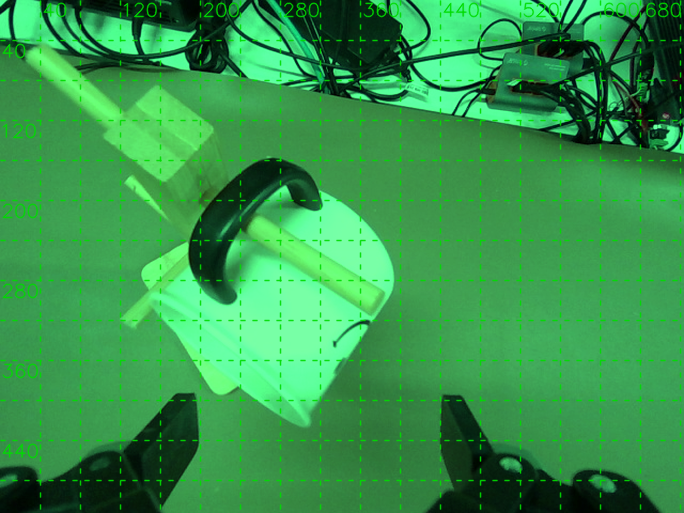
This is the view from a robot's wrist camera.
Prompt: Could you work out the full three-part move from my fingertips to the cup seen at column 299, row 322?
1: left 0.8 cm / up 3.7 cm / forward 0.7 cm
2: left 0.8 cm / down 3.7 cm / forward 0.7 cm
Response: 1: left 0.8 cm / up 3.7 cm / forward 0.7 cm

